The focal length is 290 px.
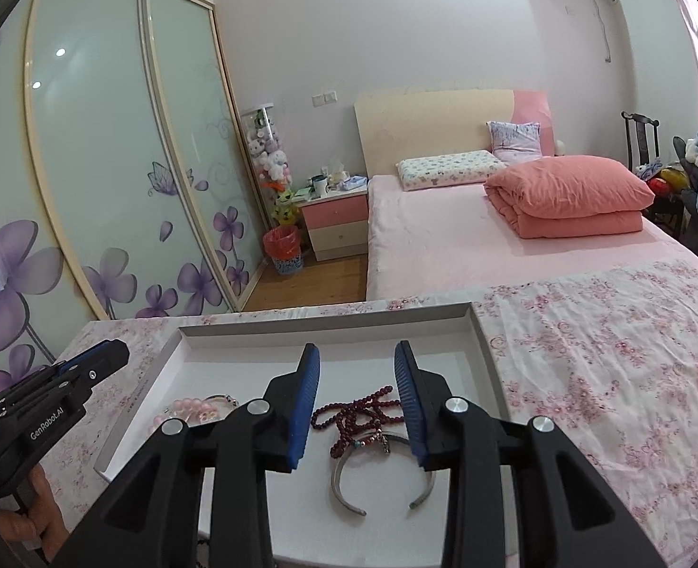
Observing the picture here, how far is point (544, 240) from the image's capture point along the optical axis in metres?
0.91

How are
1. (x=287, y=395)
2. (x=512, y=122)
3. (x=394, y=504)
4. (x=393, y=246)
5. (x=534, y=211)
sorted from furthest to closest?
(x=512, y=122) → (x=393, y=246) → (x=534, y=211) → (x=394, y=504) → (x=287, y=395)

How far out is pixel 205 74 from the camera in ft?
4.68

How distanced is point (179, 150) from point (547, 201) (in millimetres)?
1700

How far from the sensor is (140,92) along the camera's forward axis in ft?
3.02

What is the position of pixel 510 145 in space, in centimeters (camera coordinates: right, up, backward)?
(109.8, 94.1, -160.7)

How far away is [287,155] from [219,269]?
3.325 feet

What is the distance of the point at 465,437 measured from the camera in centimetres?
6.3

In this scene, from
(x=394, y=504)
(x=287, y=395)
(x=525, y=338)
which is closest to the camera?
(x=287, y=395)

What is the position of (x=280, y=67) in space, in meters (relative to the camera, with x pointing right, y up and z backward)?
(-0.513, 1.553, -1.650)

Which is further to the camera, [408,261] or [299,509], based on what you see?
[408,261]

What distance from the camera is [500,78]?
1.53m

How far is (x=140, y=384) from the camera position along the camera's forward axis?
0.766ft

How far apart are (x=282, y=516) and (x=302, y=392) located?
5.36 inches

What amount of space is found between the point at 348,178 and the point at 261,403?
6.617ft

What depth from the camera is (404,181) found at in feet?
5.27

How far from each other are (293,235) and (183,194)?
0.79m

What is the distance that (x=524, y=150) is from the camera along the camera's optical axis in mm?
1584

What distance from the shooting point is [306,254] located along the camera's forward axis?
2149 mm

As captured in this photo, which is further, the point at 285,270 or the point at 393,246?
the point at 285,270

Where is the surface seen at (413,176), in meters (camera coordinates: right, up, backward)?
(0.364, 0.611, -1.562)

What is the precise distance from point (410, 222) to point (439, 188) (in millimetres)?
475

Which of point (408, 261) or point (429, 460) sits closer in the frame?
point (429, 460)
